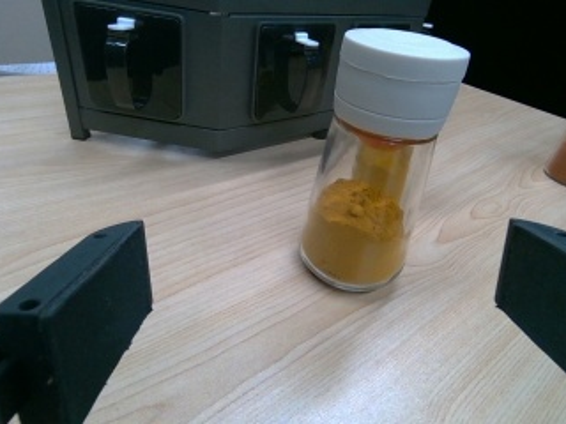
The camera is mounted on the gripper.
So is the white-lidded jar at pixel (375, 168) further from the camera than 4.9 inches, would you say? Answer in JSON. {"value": true}
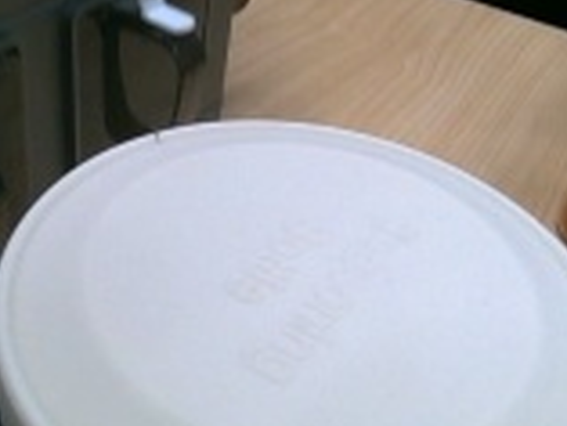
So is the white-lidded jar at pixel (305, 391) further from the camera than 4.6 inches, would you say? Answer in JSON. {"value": false}
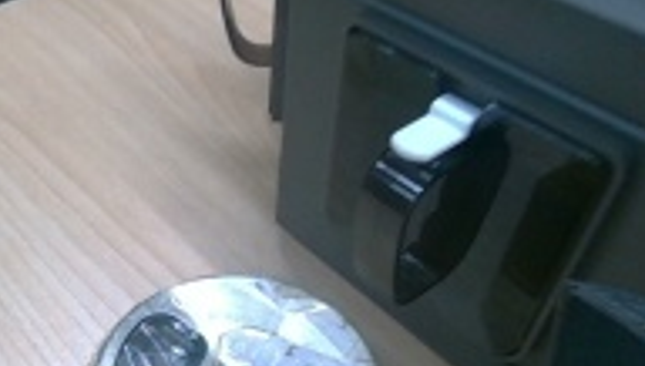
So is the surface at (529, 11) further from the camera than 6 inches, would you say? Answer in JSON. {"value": true}
